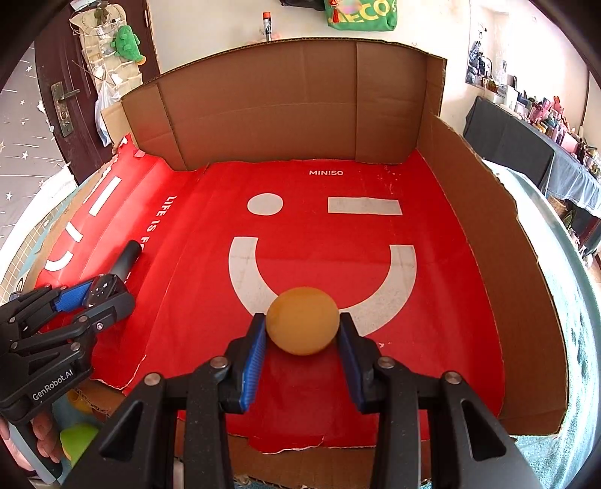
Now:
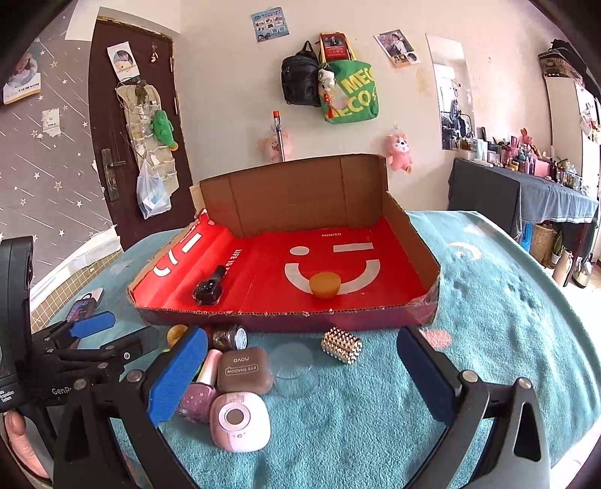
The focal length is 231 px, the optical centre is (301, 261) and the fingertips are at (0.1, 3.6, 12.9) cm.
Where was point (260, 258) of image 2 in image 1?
[196, 217]
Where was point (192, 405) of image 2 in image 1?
out of view
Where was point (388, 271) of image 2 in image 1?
[433, 284]
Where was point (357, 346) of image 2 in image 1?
out of view
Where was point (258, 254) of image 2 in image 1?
[195, 208]
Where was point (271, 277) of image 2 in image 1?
[204, 264]
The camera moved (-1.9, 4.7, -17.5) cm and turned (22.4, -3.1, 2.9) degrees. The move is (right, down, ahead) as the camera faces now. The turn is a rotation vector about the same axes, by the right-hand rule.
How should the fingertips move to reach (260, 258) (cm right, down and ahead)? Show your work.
Same point in image 1: (196, 217)
Lens distortion: small
With the camera's turn undone = (196, 217) rotated by (-22.4, 3.1, -2.9) degrees = (210, 313)
Shift in y = 313 − 258 = 55 px
Pixels from centre = 313 − 261 = 52 px
Depth = (focal length × move down − pixels from centre × move ahead) / shift = (231 × 4.7 − 52 × (-17.5)) / 55 = (1085.7 − (-910)) / 55 = 1995.7 / 55 = 36.3 cm
Right of the camera ≈ -6.6 cm
Down from the camera ≈ -0.4 cm
Offset = (right, down, depth) − fingertips = (-6.6, -0.4, 36.3) − (0.1, 3.6, 12.9) = (-6.7, -4.0, 23.4) cm
Would closing now pinch that exact spot? no
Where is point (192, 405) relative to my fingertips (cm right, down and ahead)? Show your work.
Same point in image 1: out of view, so can't triangulate
Depth by eye ≈ 14.6 cm
Right of the camera ≈ -8.9 cm
Down from the camera ≈ 11.7 cm
Offset = (right, down, depth) − fingertips = (-8.9, 11.7, 14.6) − (0.1, 3.6, 12.9) = (-9.0, 8.1, 1.7) cm
Would closing now pinch that exact spot? no
